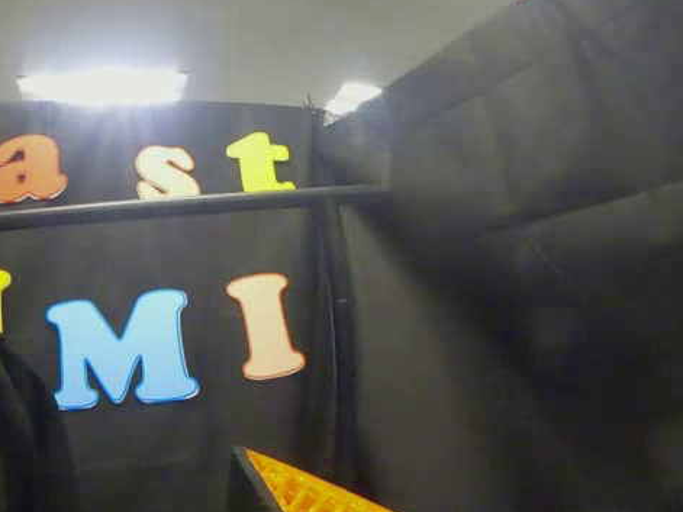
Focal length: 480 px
At what distance from the camera does pixel x=18, y=202 appear? A rough figure will do. Reply in plain English.

Estimated at 95 cm.

Tell me how far into the scene pixel x=79, y=209 sits, measured from the camera. A rough figure will do. Reply in plain English.

Somewhere near 33 cm.

Identify the one closer to the camera: pixel x=189, y=248 or pixel x=163, y=34. Reply in plain English.

Pixel x=189, y=248 is closer to the camera.

In this image, which is closer: pixel x=135, y=232 or pixel x=102, y=76? Reply in plain English.

It's pixel x=135, y=232.

Depth reading at pixel x=234, y=35? A rough figure will do. Reply in plain English.

Estimated at 263 cm.

